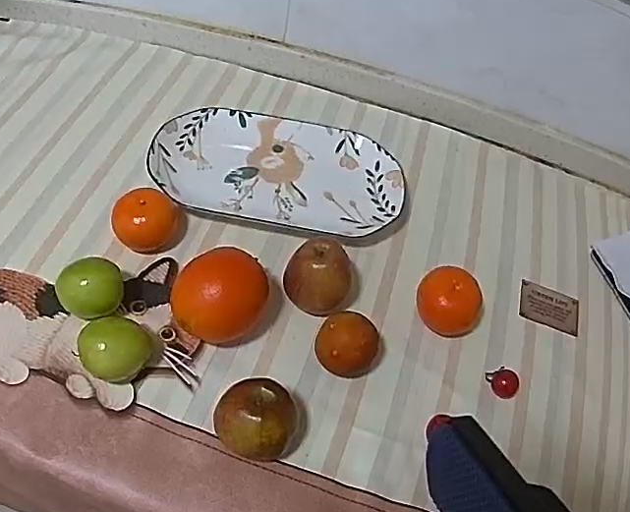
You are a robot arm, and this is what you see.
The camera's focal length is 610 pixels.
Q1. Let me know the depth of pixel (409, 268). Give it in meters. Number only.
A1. 0.621

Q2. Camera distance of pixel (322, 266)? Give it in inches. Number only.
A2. 20.9

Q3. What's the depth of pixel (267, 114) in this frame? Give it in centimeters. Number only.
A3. 69.1

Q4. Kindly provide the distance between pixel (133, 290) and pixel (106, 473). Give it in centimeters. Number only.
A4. 17.9

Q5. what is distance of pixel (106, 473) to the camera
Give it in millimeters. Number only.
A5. 441

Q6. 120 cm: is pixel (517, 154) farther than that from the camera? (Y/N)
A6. N

